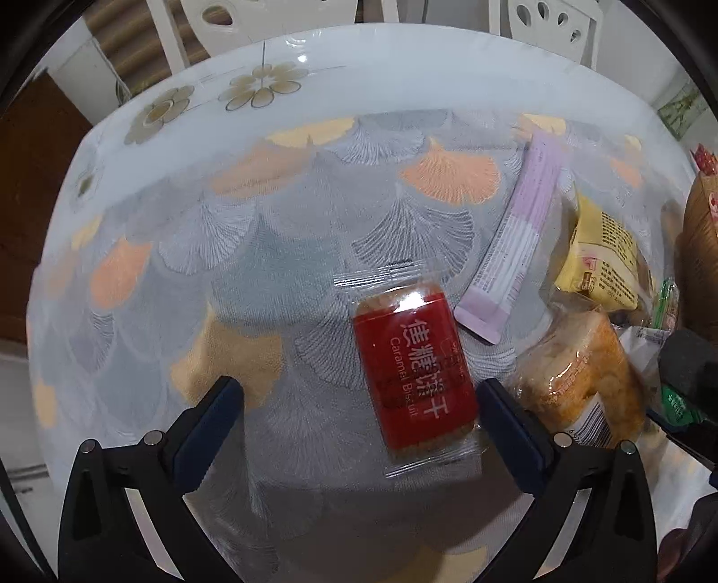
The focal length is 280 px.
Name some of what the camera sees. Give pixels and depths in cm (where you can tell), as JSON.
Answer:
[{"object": "yellow-wrapped pastry", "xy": [601, 255]}, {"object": "pale purple stick sachet", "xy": [520, 237], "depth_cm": 11.6}, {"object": "red caramel biscuit packet", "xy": [415, 376], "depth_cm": 8.7}, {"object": "round table", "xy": [313, 62]}]

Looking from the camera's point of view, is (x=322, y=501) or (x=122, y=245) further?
(x=122, y=245)

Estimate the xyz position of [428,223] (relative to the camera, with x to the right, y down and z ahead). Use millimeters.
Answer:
(34, -35, 120)

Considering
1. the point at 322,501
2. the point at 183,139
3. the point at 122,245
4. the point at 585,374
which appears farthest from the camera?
the point at 183,139

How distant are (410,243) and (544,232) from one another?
7.7 centimetres

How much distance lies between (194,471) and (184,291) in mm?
85

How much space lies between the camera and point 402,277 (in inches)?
4.50

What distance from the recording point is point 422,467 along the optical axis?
0.312ft

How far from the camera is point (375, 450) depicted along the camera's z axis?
3.86 inches

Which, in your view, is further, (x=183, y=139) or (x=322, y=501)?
(x=183, y=139)

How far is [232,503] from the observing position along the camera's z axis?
0.302 ft

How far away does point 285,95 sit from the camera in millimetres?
154

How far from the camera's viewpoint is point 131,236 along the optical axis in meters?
0.125

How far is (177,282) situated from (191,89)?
21.4 cm

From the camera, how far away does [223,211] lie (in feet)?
0.411

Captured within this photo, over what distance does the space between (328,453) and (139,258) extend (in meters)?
0.143

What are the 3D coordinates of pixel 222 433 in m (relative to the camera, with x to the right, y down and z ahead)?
(-0.050, 0.050, 0.086)

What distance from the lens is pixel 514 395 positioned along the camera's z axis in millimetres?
94
